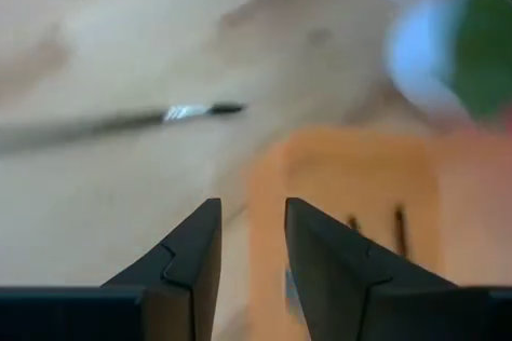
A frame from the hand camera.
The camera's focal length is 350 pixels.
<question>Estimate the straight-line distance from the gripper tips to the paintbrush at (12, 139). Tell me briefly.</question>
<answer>176 millimetres from the fingertips.</answer>
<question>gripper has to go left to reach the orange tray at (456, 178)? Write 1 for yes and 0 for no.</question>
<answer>0</answer>
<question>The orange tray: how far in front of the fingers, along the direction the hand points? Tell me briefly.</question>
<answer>Still 168 millimetres.</answer>
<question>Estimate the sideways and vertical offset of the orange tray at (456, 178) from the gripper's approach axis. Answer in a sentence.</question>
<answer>Shift 184 millimetres right and 66 millimetres down.</answer>
